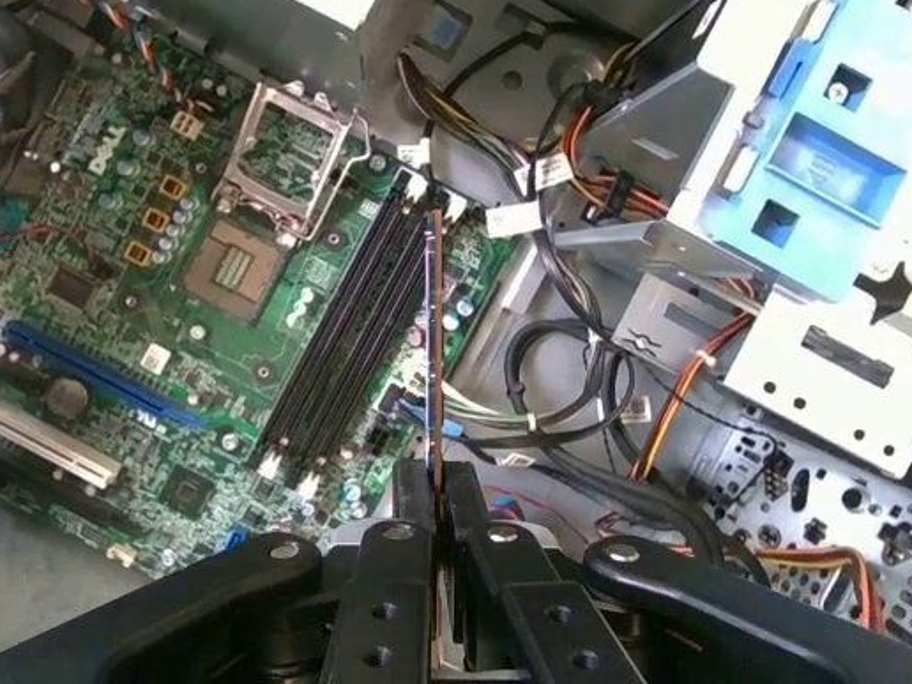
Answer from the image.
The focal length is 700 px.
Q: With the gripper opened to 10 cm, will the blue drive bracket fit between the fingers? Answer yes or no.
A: Yes
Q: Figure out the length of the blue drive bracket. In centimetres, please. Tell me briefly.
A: Best guess, 8.1 cm.
